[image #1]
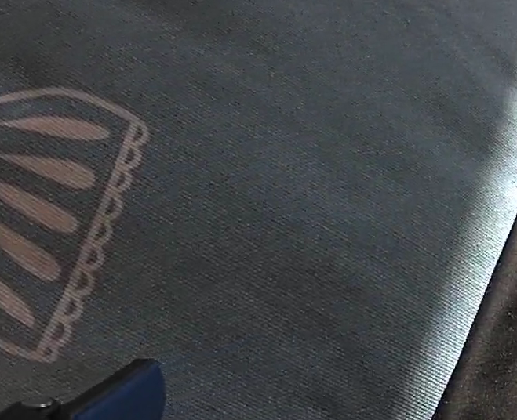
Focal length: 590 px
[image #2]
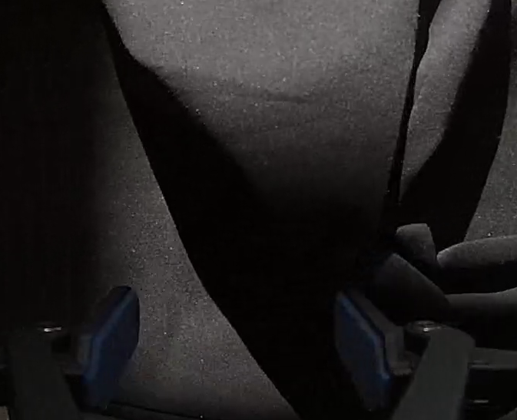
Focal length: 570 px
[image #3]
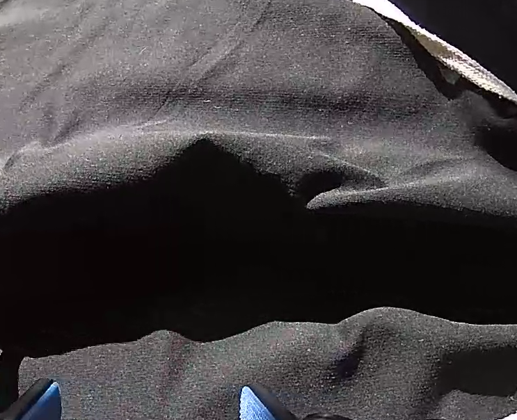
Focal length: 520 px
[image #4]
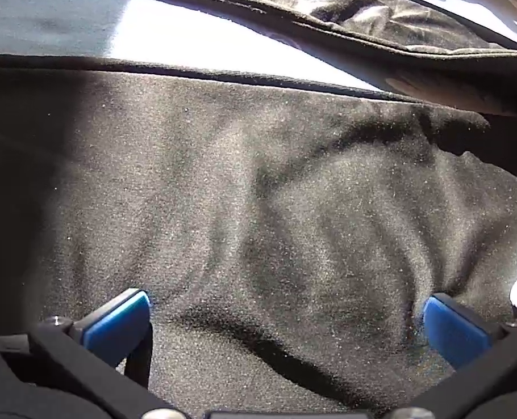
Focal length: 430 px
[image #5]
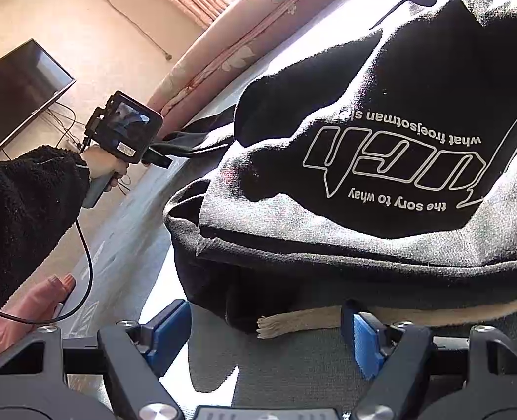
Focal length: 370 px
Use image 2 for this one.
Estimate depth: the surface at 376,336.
Looking through the camera, the surface at 376,336 is about 114 millimeters away.

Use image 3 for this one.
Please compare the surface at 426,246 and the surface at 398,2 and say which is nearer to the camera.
Comparing the surface at 426,246 with the surface at 398,2, the nearer to the camera is the surface at 426,246.

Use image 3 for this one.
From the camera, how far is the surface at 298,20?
Measured from the camera, the surface at 298,20 is 257 millimeters away.

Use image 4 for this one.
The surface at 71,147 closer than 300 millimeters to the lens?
yes

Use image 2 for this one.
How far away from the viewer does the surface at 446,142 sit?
From the look of it, the surface at 446,142 is 197 millimeters from the camera.

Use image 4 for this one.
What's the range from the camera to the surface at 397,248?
The surface at 397,248 appears at a camera distance of 186 millimeters.

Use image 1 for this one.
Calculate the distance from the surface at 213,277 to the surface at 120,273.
In the real scene, the surface at 213,277 and the surface at 120,273 are separated by 33 millimeters, point to point.

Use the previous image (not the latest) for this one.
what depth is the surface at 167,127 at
Relative to the camera, the surface at 167,127 sits at a depth of 200 millimeters.

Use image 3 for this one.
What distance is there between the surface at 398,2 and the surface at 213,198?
In the real scene, the surface at 398,2 and the surface at 213,198 are separated by 150 millimeters, point to point.

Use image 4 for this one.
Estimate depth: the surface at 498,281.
The camera sees the surface at 498,281 at a depth of 187 millimeters.

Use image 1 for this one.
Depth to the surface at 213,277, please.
The camera is separated from the surface at 213,277 by 209 millimeters.

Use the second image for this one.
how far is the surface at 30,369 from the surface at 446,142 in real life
Going straight from the surface at 446,142 to the surface at 30,369 covers 160 millimeters.

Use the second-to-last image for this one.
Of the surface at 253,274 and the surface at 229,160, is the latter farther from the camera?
yes

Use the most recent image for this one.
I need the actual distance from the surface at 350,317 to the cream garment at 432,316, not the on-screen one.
Measured point to point, the surface at 350,317 and the cream garment at 432,316 are 33 millimeters apart.

